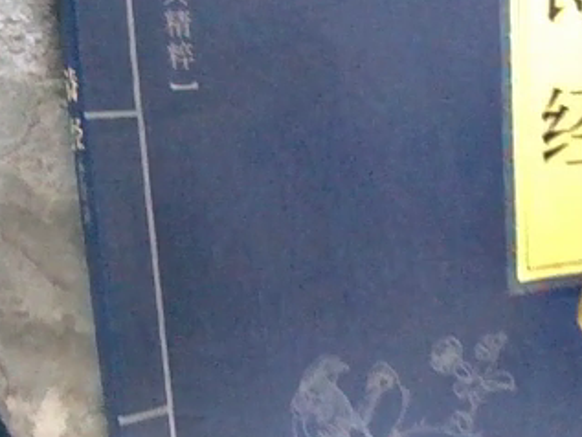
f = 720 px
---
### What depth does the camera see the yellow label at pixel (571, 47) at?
Around 15.0 cm.

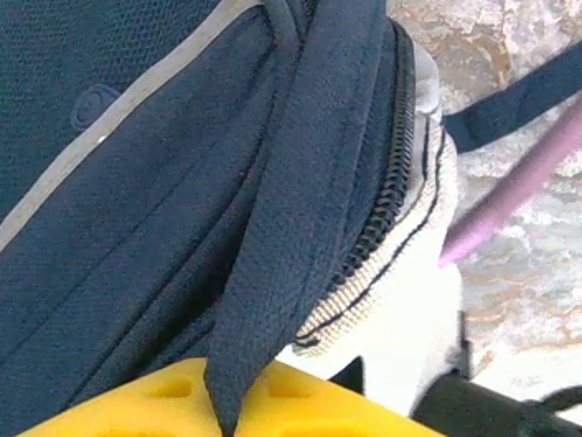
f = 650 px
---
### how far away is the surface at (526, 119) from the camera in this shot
The camera is 37.3 cm from the surface at (526, 119).

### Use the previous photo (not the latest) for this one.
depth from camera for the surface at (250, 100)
That's 12.5 cm.

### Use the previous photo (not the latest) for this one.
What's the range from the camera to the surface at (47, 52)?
11.7 cm from the camera.

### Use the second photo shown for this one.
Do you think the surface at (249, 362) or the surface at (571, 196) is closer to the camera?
The surface at (249, 362) is in front.

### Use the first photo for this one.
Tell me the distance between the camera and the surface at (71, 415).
12.1 cm or so.

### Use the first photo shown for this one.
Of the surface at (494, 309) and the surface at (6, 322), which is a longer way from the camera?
The surface at (494, 309) is deeper.

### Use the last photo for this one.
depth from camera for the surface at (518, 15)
Depth: 37.9 cm.

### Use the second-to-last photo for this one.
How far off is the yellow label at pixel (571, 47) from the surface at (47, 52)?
About 10.3 cm.

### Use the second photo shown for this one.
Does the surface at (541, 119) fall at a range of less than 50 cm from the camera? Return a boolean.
true

